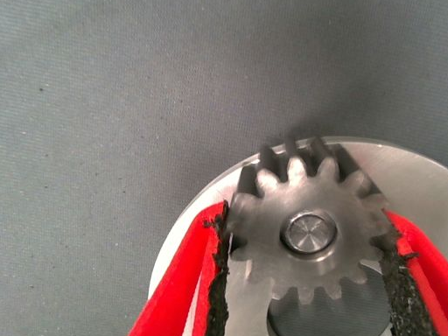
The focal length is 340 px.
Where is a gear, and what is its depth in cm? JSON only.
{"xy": [303, 224], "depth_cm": 8.5}
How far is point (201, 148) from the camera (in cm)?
11.6
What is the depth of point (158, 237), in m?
0.123
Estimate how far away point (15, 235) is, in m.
0.121
